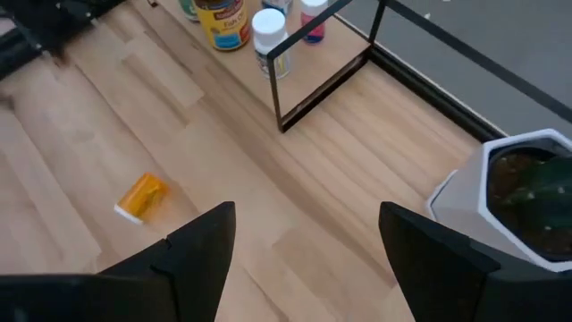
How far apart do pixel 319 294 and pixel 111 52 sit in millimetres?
571

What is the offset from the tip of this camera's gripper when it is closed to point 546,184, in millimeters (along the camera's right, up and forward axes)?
(222, 0, 145)

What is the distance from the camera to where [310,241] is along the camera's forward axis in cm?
41.1

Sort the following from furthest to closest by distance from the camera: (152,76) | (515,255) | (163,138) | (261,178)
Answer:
(152,76) > (163,138) > (261,178) > (515,255)

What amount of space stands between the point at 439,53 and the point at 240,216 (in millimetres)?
1559

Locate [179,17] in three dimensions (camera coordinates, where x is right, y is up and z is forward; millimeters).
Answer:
(-187, 260, 515)

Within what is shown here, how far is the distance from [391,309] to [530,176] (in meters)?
0.225

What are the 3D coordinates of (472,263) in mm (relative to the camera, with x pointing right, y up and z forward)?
(41, -22, 62)

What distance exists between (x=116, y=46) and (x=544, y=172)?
68.1cm

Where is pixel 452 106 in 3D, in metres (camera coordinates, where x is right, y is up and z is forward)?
(0.264, 0.088, 0.451)

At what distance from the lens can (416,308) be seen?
0.084 metres

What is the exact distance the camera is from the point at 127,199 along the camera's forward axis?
0.406 m

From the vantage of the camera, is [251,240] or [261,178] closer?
[251,240]

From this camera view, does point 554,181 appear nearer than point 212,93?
Yes

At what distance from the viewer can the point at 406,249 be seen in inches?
3.44

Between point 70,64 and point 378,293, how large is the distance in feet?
2.193

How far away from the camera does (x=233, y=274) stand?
1.317ft

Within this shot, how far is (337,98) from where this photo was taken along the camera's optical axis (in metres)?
0.490

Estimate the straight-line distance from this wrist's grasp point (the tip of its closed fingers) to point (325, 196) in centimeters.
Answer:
32.9

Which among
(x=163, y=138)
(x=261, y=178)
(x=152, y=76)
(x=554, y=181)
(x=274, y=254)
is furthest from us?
(x=152, y=76)

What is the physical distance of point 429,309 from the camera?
0.253 ft

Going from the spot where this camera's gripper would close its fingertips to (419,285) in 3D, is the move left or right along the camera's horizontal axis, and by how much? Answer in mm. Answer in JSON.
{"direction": "right", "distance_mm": 28}

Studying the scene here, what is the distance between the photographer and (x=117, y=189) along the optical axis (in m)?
0.456

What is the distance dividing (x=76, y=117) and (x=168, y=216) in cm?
26.2

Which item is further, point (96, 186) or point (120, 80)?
point (120, 80)

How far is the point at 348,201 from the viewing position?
0.428 meters

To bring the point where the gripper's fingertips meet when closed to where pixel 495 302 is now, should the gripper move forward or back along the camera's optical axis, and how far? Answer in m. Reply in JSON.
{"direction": "back", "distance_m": 0.053}
